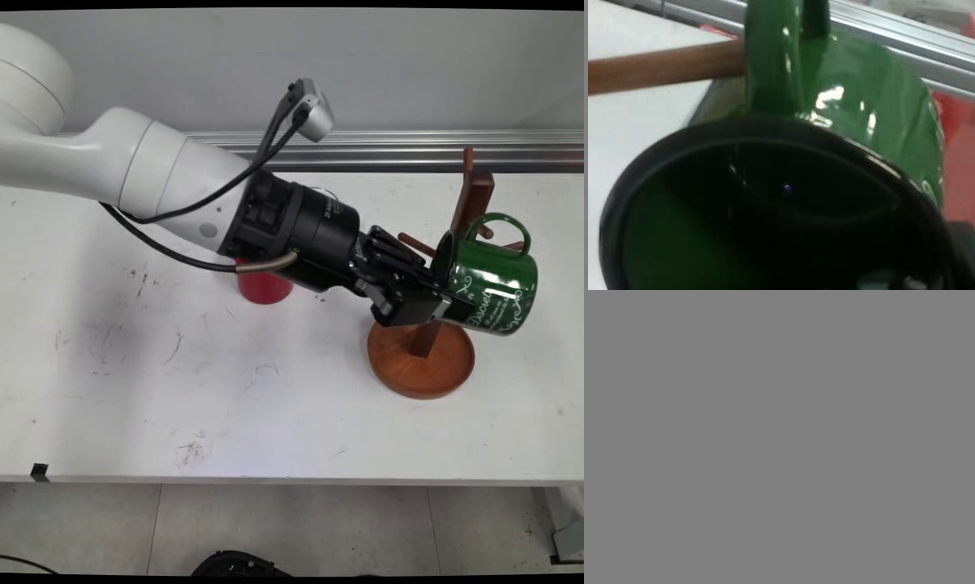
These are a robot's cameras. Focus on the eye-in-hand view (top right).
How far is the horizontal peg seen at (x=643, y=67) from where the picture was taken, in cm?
18.5 centimeters
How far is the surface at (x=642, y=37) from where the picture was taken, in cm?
71.5 centimeters
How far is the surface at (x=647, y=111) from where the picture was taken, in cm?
64.2 centimeters
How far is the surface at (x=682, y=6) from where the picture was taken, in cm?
94.5 centimeters
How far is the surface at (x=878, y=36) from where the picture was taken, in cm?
97.6 centimeters
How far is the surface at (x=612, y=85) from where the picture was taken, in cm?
18.8 centimeters
